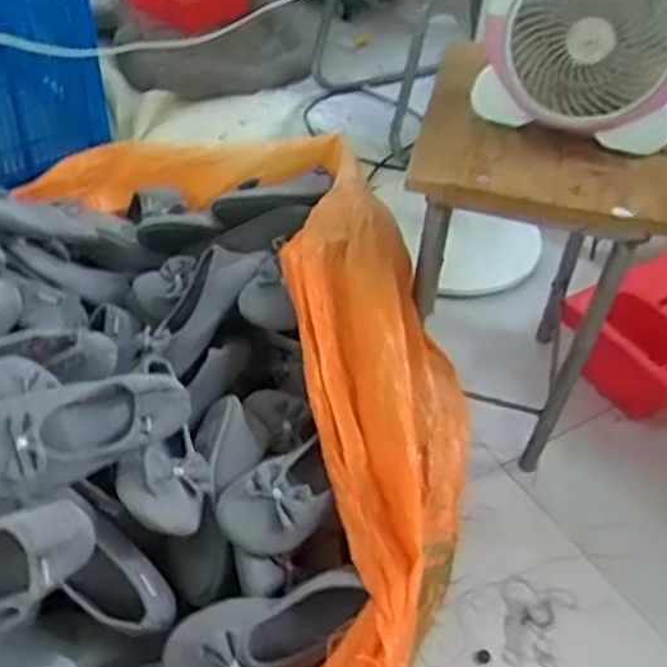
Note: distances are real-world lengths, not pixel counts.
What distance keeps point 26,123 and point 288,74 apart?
0.745 meters

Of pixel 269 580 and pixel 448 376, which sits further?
pixel 448 376

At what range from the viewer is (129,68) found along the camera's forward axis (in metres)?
2.129

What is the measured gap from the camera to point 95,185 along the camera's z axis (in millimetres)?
1308

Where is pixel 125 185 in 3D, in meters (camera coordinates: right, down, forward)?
(-0.388, -0.276, 1.424)

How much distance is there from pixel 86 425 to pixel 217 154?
69.4 cm

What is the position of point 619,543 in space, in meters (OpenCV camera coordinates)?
(0.456, 0.338, 1.275)

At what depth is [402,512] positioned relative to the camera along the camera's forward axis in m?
0.803

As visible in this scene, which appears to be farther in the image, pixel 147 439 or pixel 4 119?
pixel 4 119

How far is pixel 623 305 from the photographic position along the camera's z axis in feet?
4.178

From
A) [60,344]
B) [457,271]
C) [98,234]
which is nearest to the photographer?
[60,344]

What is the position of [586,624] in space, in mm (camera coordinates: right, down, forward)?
(336, 390, 1059)

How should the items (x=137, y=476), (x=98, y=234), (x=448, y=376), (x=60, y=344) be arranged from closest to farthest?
(x=137, y=476) < (x=60, y=344) < (x=448, y=376) < (x=98, y=234)

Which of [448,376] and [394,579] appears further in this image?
[448,376]

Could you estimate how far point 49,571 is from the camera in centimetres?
72.8

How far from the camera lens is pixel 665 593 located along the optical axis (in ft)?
4.100

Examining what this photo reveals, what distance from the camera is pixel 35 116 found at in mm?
1651

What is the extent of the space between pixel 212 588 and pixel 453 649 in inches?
14.20

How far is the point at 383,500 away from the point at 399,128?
4.129 feet

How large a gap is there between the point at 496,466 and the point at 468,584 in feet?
0.686

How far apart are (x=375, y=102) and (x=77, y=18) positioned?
855 mm

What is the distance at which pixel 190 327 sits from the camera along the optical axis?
3.268 feet

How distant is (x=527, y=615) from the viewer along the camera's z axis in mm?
1066
